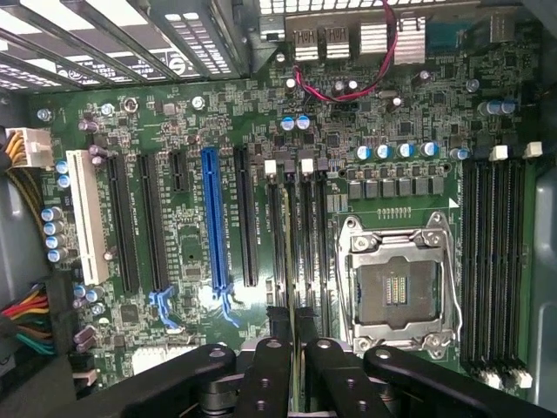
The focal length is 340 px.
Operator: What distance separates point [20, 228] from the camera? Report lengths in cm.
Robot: roughly 22 centimetres
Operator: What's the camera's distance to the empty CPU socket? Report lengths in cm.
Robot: roughly 23 centimetres
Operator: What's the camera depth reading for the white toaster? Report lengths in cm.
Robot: not in this picture
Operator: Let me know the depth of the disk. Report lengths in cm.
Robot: not in the image
